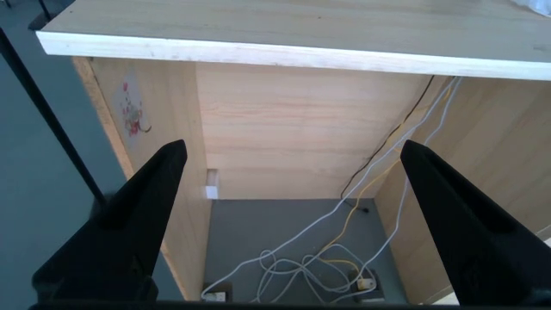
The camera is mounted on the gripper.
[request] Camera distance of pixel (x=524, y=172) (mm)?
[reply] 641 mm
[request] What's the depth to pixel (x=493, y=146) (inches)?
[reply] 28.0 in
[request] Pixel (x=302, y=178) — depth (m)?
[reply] 1.133 m
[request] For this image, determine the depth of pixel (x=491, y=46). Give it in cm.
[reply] 25.4 cm
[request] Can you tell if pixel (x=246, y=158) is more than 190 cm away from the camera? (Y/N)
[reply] N
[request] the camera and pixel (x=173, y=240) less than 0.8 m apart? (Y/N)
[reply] Y
